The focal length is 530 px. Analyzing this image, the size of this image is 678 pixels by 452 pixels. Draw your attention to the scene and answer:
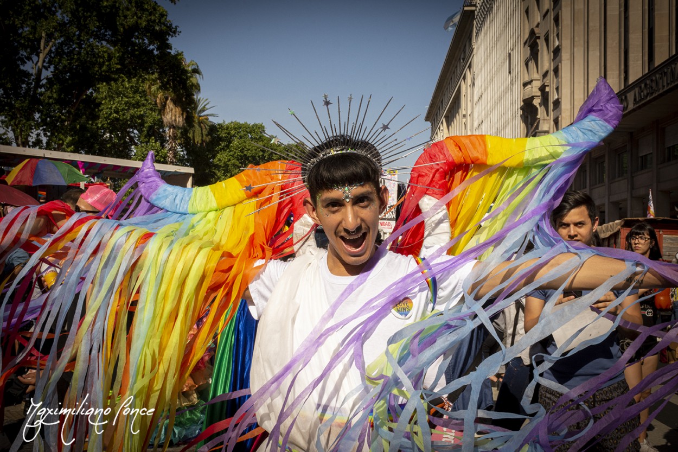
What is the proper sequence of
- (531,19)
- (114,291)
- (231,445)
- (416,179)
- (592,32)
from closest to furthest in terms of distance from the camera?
(231,445) < (114,291) < (416,179) < (592,32) < (531,19)

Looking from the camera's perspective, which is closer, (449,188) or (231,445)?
(231,445)

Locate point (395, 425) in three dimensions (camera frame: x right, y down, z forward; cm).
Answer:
(18, 64, 170)

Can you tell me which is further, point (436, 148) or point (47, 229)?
point (436, 148)

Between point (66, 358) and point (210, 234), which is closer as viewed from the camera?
point (66, 358)

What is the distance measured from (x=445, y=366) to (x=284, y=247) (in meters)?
1.74

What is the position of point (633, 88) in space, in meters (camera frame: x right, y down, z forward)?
(9.46, -4.40, 17.00)

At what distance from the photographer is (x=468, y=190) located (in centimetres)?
297

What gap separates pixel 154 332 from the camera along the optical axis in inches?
90.6

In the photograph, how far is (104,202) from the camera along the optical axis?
4.47m

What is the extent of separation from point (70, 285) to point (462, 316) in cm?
170

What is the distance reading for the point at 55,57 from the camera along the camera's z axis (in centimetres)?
1495

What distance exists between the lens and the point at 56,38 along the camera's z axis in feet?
48.3

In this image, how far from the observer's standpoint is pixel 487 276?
192 centimetres

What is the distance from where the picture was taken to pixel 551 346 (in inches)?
107

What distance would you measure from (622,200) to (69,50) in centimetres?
1968

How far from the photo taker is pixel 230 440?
2.02 m

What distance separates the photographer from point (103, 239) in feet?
7.73

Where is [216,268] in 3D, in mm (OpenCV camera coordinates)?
(-554, 191, 2387)

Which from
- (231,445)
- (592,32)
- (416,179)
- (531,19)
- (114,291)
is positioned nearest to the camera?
(231,445)

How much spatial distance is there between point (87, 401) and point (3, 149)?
7452 millimetres

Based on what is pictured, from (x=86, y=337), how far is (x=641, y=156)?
20.5m

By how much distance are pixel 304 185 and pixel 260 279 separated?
3.04ft
